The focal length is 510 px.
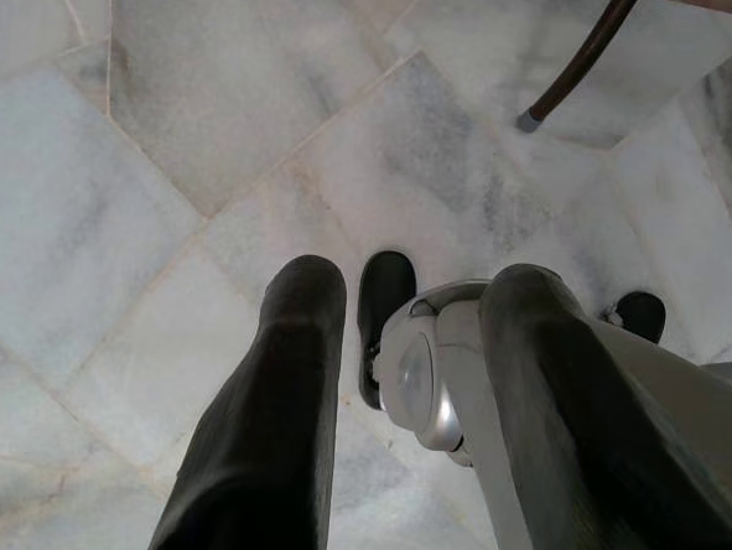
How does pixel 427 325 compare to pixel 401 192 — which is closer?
pixel 427 325

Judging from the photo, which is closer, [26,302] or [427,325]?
[427,325]

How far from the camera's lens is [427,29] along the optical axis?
0.600 meters

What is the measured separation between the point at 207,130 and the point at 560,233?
0.456 m

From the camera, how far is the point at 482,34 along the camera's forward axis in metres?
0.602

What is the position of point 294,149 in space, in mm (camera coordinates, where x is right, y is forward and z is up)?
(-87, 609, 153)

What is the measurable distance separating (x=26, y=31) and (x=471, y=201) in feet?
1.839

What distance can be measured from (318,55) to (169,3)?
0.184 m

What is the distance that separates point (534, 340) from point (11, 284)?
0.706 meters

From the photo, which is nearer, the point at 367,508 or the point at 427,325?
the point at 427,325

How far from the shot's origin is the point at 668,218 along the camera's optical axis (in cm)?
63.4

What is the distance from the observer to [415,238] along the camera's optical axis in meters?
0.625

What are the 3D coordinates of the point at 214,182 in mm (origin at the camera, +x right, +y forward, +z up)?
(-183, 609, 112)

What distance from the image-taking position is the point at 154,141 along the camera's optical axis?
0.603 metres

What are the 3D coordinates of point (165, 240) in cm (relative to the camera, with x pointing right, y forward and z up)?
(-24.5, 61.4, 4.1)

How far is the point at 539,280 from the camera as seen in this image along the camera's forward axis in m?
0.094

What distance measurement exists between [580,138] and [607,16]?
0.177m

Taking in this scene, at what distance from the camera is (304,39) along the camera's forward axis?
597 millimetres

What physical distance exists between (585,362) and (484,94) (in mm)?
600

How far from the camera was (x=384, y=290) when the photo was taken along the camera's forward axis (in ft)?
1.993

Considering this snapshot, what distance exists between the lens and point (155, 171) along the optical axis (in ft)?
1.988
